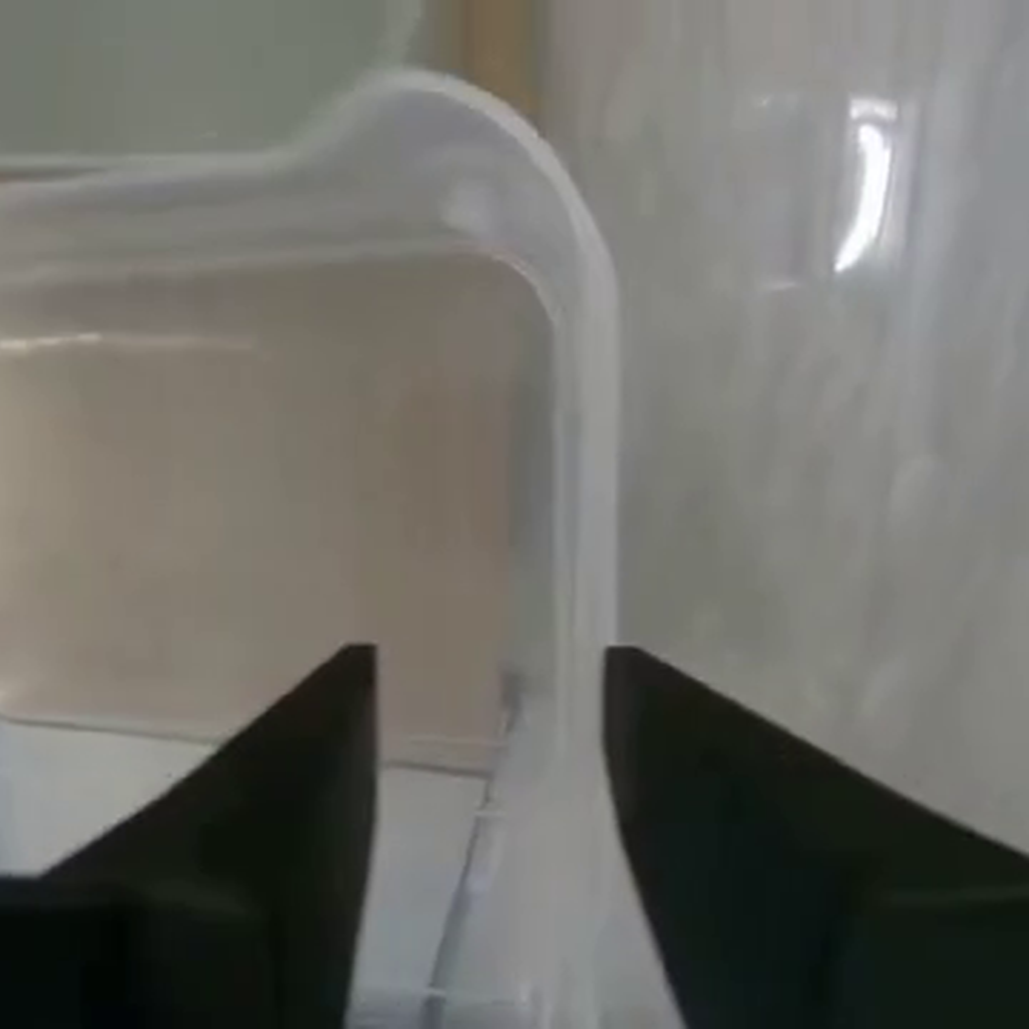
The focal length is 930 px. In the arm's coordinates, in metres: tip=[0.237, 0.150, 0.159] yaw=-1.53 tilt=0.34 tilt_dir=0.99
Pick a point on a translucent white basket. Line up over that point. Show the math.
Translucent white basket: pixel (144, 455)
Where the gripper would land: (602, 507)
Gap right in the picture ≈ -0.137 m
Gap up in the picture ≈ 0.013 m
Picture right, in the arm's axes = (cos(yaw), sin(yaw)) = (cos(-1.53), sin(-1.53)) = (0.041, -0.999)
Picture up, in the arm's axes = (-sin(yaw), cos(yaw)) = (0.999, 0.041)
Move = gap right × picture right + gap up × picture up = -0.137 × (0.041, -0.999) + 0.013 × (0.999, 0.041) = (0.007, 0.137) m
Goal = tip + move = (0.237, 0.150) + (0.007, 0.137) = (0.244, 0.287) m
Length of the move = √(0.007² + 0.137²) = 0.137 m
Lined up to begin with (within 0.02 m)? 0.137 ≥ 0.02, so no
